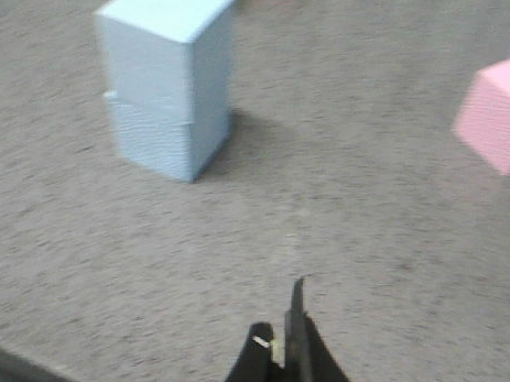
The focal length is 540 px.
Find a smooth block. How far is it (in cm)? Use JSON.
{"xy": [177, 148], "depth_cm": 36.8}
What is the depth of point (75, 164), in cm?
39.9
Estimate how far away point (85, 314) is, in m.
0.325
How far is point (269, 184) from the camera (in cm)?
39.9
